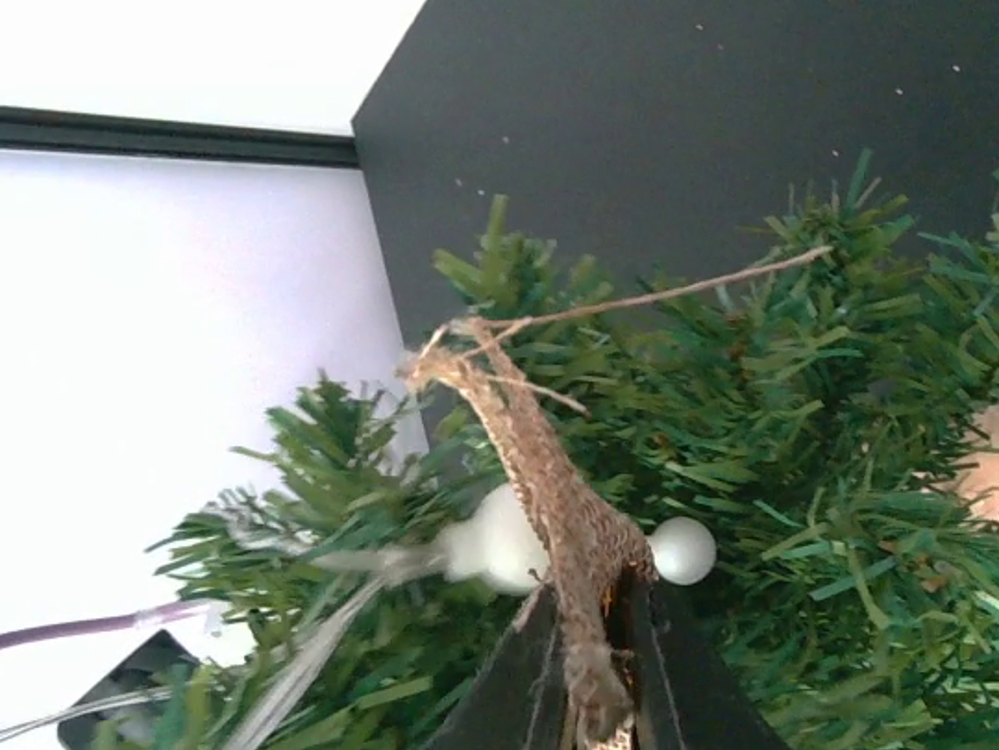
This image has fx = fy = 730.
(1) Relative to my fingertips, how far to the side is the round white bulb at <679, 541> (inches)? Answer in JSON. Positive means right.
Solution: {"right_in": 0.7}
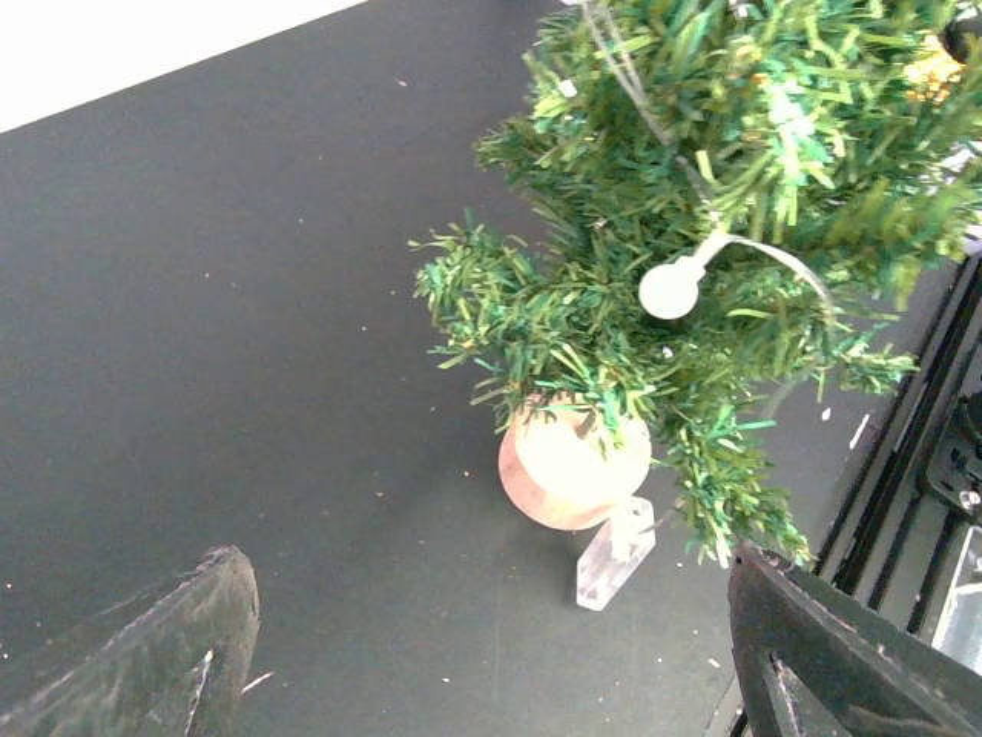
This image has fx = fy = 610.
(2) Relative to my fingertips, how far to the side is the white bulb at <669, 287> (inches)? Answer in JSON. Count right as positive.
Solution: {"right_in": 1.9}
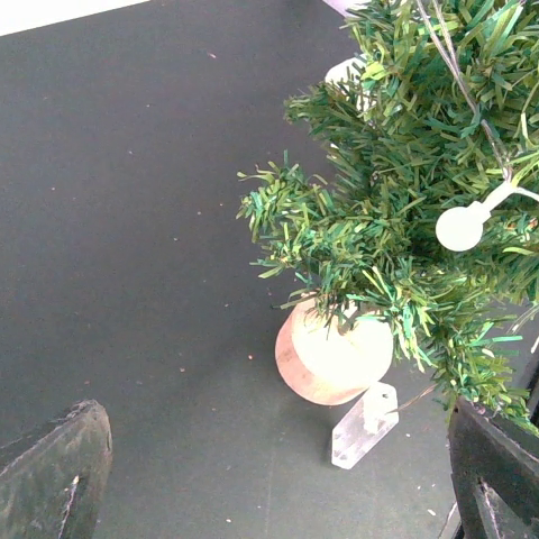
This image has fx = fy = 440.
(3) Relative to my fingertips, how far to the side is the white bulb at <459, 227> (inches)? Answer in JSON. Positive means right.
Solution: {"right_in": 2.4}
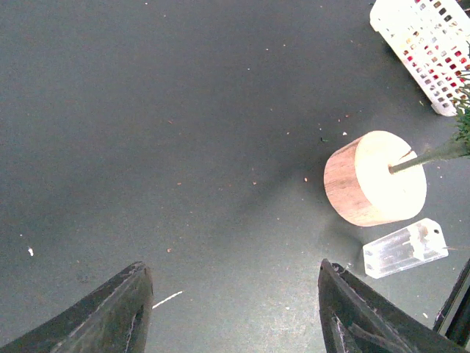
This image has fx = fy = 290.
(4) Relative to my fingertips, how far to the side is the basket at <427, 32> (inches)? Answer in JSON. Use signs: + is right.
Solution: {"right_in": 9.6}
